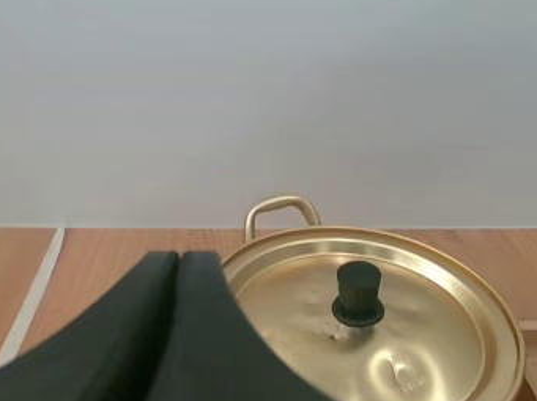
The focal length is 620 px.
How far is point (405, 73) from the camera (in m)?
0.48
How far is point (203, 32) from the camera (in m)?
0.47
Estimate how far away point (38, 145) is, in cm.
50.4
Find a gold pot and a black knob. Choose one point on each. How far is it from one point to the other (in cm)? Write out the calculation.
Gold pot: at (405, 338), depth ~ 30.8 cm
Black knob: at (356, 307), depth ~ 31.3 cm
Difference across the image ~ 2.8 cm
Depth difference = 31.3 - 30.8 = 0.5 cm
Total distance = sqrt(difference across the image**2 + depth difference**2) = sqrt(2.8**2 + 0.5**2) = 2.8 cm
